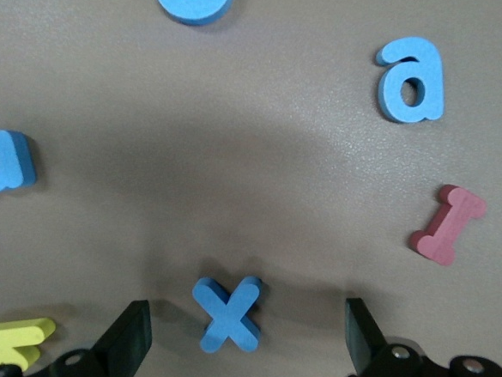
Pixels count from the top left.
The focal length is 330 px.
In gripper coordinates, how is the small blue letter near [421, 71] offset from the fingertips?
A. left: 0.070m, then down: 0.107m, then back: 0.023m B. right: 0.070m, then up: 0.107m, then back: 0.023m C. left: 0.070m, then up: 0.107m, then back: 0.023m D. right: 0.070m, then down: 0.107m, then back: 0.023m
B

